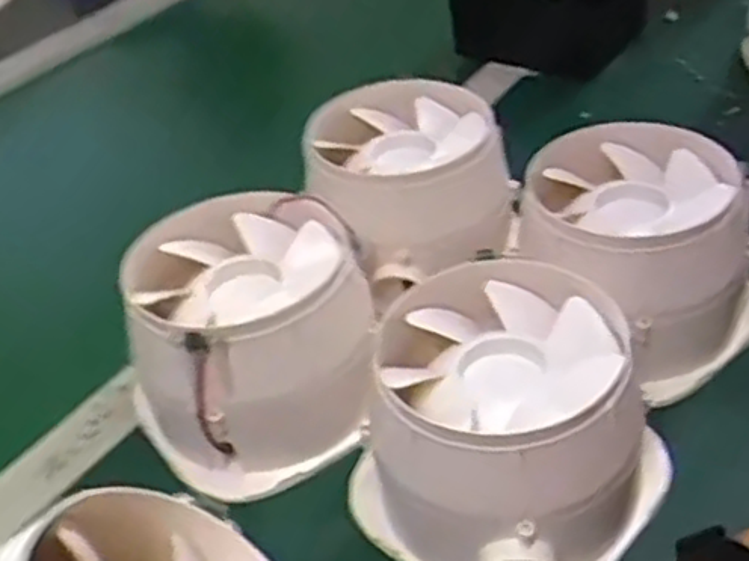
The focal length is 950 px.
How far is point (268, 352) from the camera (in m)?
0.463
